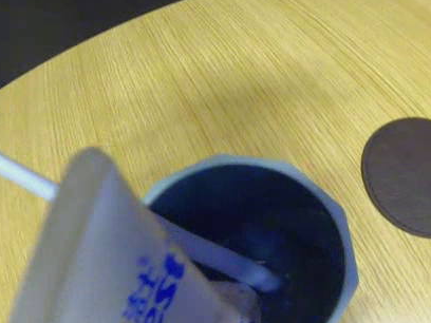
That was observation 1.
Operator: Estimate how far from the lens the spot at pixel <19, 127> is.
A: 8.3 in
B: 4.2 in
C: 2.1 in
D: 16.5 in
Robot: D
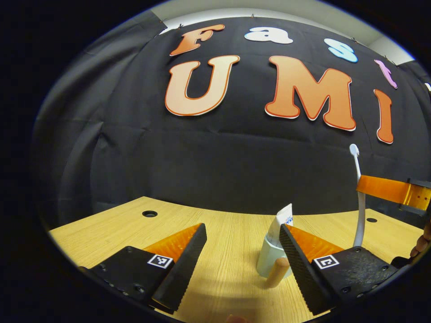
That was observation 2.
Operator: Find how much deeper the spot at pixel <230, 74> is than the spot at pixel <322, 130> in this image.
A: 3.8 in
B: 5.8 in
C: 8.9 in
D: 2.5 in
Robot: D
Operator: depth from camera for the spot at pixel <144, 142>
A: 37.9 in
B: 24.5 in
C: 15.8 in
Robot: B
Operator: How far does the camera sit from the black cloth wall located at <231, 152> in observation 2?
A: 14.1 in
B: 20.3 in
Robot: B
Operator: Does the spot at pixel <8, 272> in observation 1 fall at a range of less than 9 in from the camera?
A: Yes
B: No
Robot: B
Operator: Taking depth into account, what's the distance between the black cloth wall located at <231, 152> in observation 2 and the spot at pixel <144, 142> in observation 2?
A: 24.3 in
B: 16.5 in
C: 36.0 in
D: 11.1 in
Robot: B
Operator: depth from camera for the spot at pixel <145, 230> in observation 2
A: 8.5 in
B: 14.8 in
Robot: B
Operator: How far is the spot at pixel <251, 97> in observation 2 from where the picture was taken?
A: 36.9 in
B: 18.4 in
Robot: B
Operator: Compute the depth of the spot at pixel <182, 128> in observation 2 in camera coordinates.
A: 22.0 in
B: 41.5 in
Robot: A
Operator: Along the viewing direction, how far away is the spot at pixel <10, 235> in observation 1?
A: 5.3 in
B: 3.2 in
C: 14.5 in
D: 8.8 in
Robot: C
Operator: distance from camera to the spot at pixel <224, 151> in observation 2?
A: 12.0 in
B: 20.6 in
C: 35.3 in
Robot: B
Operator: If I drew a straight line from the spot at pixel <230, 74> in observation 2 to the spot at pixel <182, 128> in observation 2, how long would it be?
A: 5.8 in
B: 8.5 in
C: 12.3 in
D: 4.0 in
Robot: C
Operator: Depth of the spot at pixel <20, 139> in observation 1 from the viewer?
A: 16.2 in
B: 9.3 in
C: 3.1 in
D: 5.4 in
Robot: A
